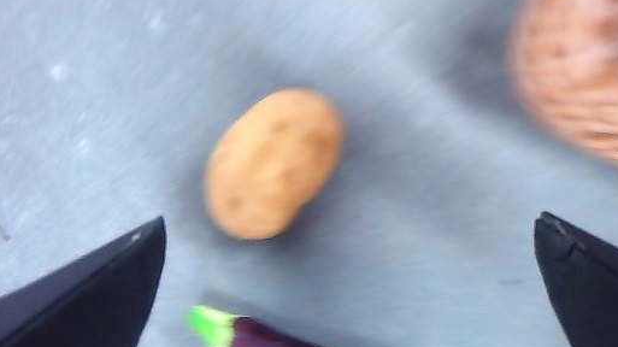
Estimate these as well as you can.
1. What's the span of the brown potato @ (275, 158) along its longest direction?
9.5 cm or so.
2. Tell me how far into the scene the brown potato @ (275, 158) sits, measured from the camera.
The depth is 29.9 cm.
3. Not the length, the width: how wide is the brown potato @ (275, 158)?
I'd put it at 6.2 cm.
